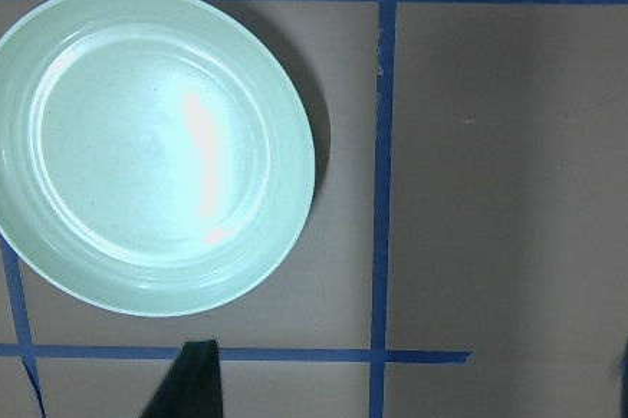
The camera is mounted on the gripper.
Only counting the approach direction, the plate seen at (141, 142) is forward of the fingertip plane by 9.7 inches.
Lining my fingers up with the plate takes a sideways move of 6.1 inches left.
